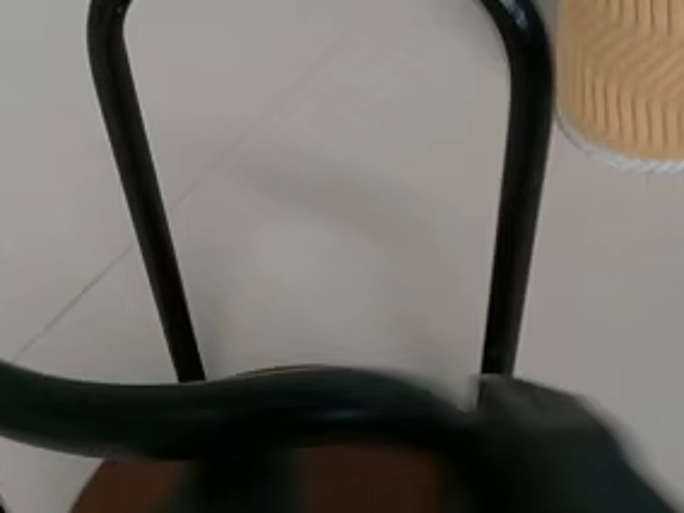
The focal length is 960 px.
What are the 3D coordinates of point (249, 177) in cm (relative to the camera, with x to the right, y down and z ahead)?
(-2.7, -2.3, 28.0)

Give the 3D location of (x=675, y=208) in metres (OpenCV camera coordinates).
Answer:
(0.091, -0.013, 0.267)

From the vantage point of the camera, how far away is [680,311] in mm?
243

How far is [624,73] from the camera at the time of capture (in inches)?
10.19

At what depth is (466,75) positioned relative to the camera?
307 mm

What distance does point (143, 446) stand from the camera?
7.1 centimetres

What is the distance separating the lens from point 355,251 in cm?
25.9

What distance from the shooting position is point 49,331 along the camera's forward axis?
0.797 feet

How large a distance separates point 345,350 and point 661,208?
0.324ft

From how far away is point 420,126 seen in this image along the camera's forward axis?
0.29m

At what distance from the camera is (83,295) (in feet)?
0.82

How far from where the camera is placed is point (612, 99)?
26.6 cm

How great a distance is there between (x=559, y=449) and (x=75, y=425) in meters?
0.04

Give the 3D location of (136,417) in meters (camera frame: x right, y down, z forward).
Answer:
(-0.016, 0.012, 0.071)
